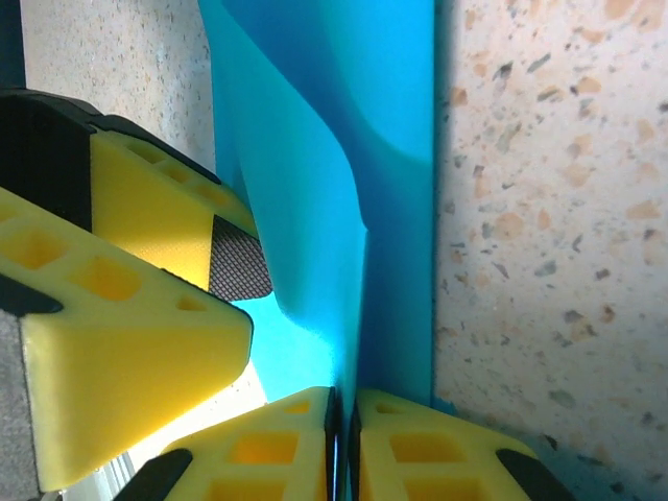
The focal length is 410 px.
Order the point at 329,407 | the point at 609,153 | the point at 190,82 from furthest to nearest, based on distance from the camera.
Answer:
the point at 190,82, the point at 329,407, the point at 609,153

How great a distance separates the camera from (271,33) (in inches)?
4.19

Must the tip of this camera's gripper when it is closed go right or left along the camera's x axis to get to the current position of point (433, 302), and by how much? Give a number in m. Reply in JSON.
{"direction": "right", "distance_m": 0.018}

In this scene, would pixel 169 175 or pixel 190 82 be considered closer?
pixel 169 175

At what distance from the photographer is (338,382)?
9.2cm

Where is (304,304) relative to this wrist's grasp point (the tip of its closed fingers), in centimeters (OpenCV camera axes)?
(-0.9, -2.2, 1.0)

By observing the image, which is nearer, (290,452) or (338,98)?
(290,452)

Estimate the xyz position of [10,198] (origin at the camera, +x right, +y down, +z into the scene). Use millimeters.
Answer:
(-57, -10, 72)

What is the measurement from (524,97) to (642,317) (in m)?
0.036

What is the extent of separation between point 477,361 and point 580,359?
1.8 cm

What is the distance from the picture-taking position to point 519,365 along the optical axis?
0.226ft

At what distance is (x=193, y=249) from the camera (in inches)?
4.65

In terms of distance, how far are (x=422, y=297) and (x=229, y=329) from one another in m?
0.038

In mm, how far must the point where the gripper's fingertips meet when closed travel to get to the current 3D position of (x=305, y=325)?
23

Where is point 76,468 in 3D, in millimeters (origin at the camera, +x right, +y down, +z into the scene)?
(-43, 36, 68)

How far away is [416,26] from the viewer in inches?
2.87

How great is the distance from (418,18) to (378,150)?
0.025 meters

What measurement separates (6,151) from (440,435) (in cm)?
12.8

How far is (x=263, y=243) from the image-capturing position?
0.365ft

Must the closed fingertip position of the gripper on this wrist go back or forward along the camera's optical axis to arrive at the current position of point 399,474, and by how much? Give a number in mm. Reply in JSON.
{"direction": "back", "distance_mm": 37}

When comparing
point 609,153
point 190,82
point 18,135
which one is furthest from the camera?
point 190,82

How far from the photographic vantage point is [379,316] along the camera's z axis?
88 millimetres

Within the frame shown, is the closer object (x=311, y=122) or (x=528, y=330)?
(x=528, y=330)

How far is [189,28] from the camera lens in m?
0.148

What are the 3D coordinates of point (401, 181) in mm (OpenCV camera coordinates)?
(13, -14, 80)

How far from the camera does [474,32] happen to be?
6.8 cm

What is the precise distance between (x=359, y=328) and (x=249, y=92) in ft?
0.234
